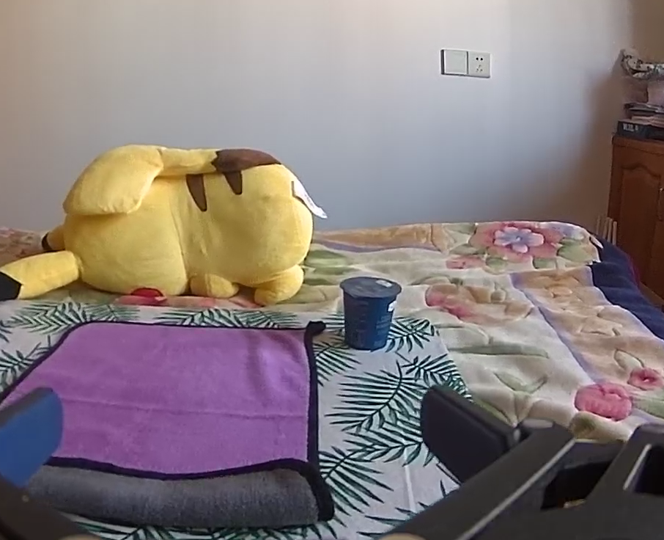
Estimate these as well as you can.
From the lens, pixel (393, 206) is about 182cm away.
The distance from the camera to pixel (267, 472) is 34cm.
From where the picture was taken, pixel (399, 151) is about 176cm away.
